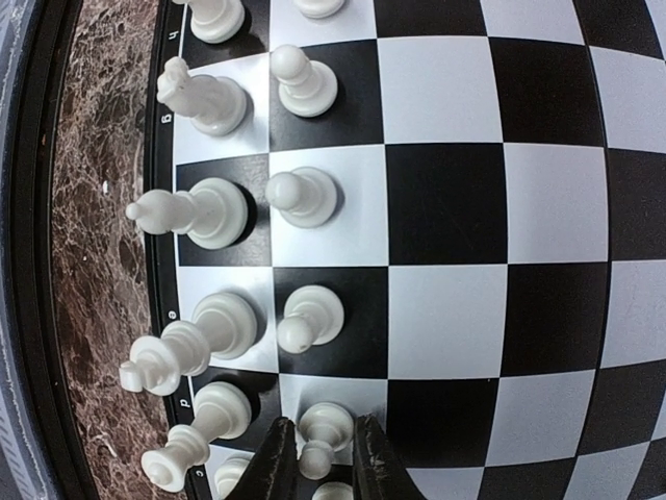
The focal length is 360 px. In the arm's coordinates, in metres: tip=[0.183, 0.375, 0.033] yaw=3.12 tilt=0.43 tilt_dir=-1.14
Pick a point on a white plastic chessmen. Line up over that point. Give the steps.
White plastic chessmen: pixel (223, 411)
Going straight down, the gripper lands at: (324, 432)
Offset right in the picture ~ -0.029 m
Offset up in the picture ~ 0.005 m
Picture right, in the arm's axes = (cos(yaw), sin(yaw)) = (cos(3.12), sin(3.12)) = (-1.000, 0.022)
Picture up, in the arm's axes = (-sin(yaw), cos(yaw)) = (-0.022, -1.000)
Move = offset right * picture right + offset up * picture up = -0.029 * (-1.000, 0.022) + 0.005 * (-0.022, -1.000) = (0.029, -0.006) m
New position = tip + move = (0.183, 0.375) + (0.029, -0.006) = (0.212, 0.369) m
Distance to move = sqrt(0.029**2 + (-0.006)**2) = 0.030 m
Lined up before moving (within 0.02 m)? 0.030 >= 0.02, so no
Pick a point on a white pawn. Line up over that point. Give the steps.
White pawn: pixel (308, 83)
Going straight down, the gripper lands at: (324, 432)
Offset right in the picture ~ -0.002 m
Offset up in the picture ~ 0.094 m
Picture right, in the arm's axes = (cos(yaw), sin(yaw)) = (cos(3.12), sin(3.12)) = (-1.000, 0.022)
Picture up, in the arm's axes = (-sin(yaw), cos(yaw)) = (-0.022, -1.000)
Move = offset right * picture right + offset up * picture up = -0.002 * (-1.000, 0.022) + 0.094 * (-0.022, -1.000) = (0.000, -0.094) m
New position = tip + move = (0.183, 0.375) + (0.000, -0.094) = (0.183, 0.281) m
Distance to move = sqrt(0.000**2 + (-0.094)**2) = 0.094 m
Lined up before moving (within 0.02 m)? 0.094 >= 0.02, so no
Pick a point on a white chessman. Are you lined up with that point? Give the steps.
White chessman: pixel (213, 101)
Going straight down, the gripper lands at: (324, 432)
Offset right in the picture ~ -0.026 m
Offset up in the picture ~ 0.090 m
Picture right, in the arm's axes = (cos(yaw), sin(yaw)) = (cos(3.12), sin(3.12)) = (-1.000, 0.022)
Picture up, in the arm's axes = (-sin(yaw), cos(yaw)) = (-0.022, -1.000)
Move = offset right * picture right + offset up * picture up = -0.026 * (-1.000, 0.022) + 0.090 * (-0.022, -1.000) = (0.024, -0.091) m
New position = tip + move = (0.183, 0.375) + (0.024, -0.091) = (0.207, 0.284) m
Distance to move = sqrt(0.024**2 + (-0.091)**2) = 0.094 m
Lined up (within 0.02 m)? 0.094 >= 0.02, so no
